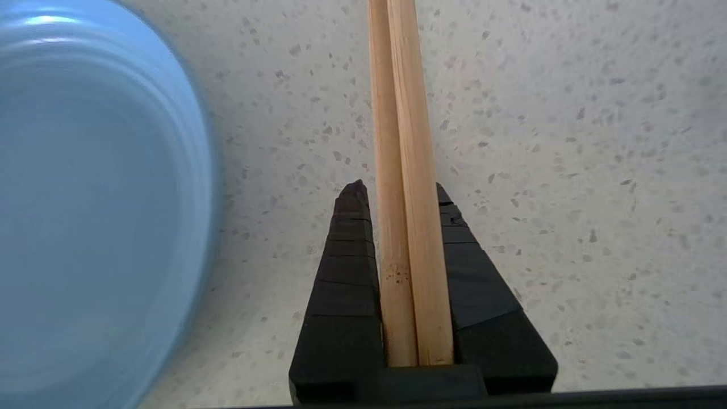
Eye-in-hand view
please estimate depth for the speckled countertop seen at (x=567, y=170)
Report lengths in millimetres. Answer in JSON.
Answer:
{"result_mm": 147}
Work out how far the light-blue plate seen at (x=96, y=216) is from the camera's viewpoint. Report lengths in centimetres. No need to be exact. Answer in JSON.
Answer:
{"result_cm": 15}
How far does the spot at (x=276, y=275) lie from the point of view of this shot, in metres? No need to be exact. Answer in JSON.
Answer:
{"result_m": 0.15}
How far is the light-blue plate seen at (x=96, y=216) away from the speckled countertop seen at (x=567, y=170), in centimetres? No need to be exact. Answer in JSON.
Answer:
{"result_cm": 20}
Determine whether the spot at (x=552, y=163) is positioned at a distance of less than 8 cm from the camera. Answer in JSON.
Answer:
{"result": false}
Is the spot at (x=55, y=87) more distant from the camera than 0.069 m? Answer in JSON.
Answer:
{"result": true}
